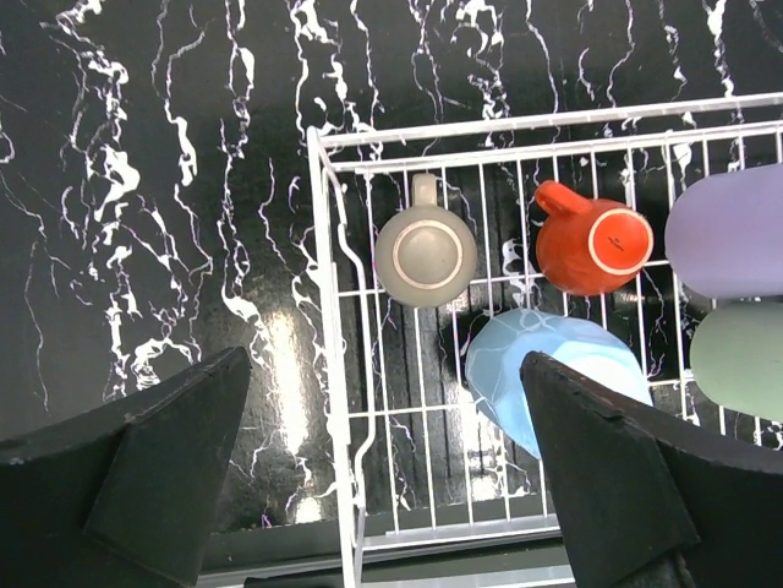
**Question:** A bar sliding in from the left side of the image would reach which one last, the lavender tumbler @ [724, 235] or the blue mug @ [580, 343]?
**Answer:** The lavender tumbler.

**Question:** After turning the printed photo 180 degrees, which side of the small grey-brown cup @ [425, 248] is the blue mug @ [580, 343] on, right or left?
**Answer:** Left.

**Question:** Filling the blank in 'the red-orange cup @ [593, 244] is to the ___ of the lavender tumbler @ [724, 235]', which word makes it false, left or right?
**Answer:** Right.

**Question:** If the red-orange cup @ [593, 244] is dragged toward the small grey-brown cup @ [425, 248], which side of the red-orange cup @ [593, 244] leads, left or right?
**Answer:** Left.

